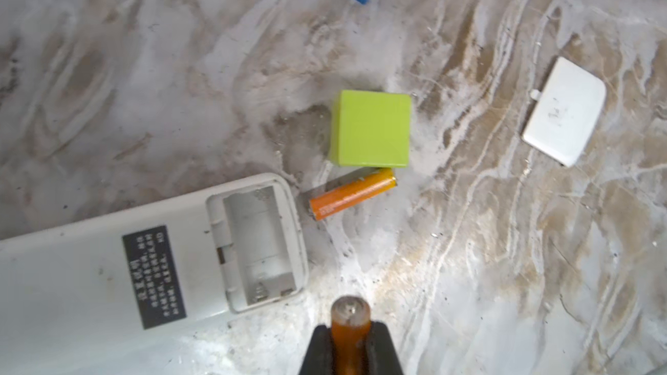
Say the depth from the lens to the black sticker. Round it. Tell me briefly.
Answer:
The depth of the black sticker is 0.14 meters.
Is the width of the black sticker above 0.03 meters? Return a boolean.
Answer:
False
